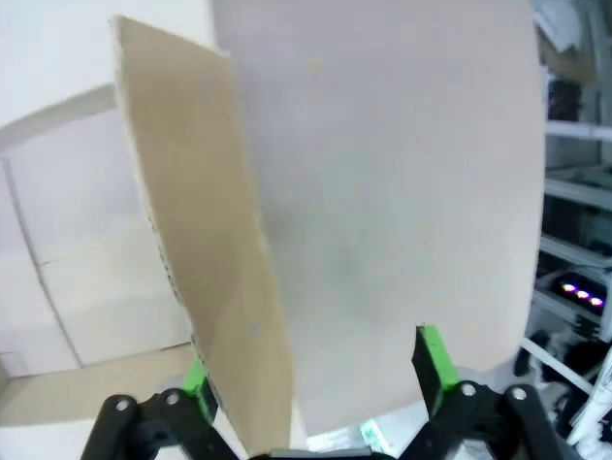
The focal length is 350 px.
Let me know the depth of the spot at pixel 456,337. roughly 444 millimetres
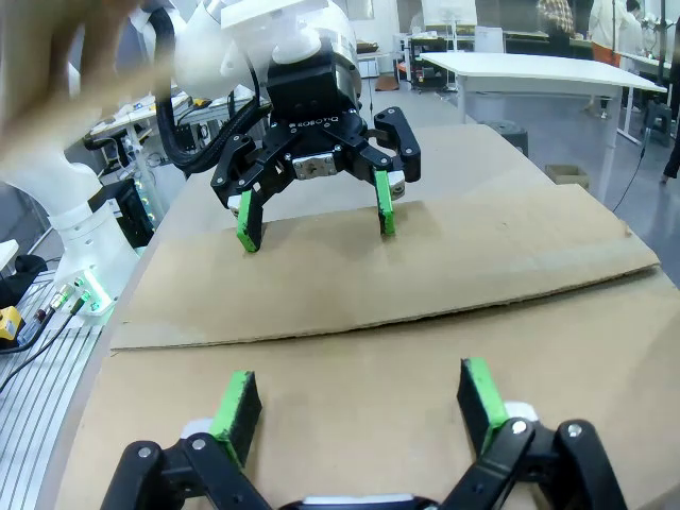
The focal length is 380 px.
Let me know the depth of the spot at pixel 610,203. roughly 1978 millimetres
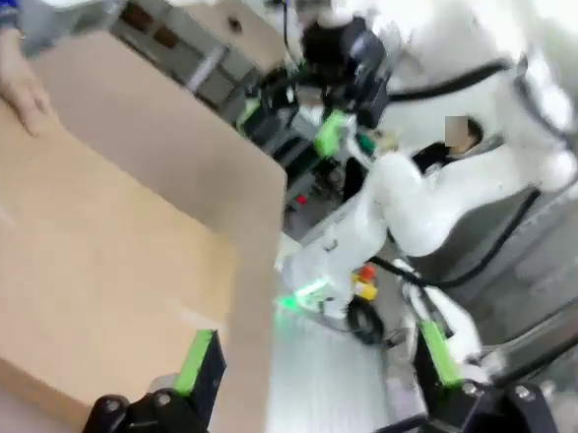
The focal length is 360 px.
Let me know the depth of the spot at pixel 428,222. roughly 622 millimetres
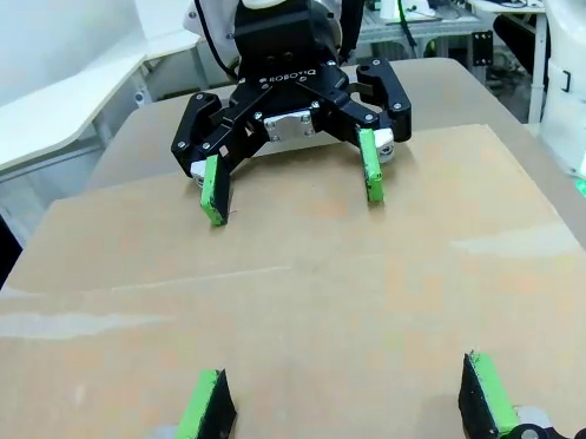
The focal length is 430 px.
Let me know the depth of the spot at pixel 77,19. roughly 1925 millimetres
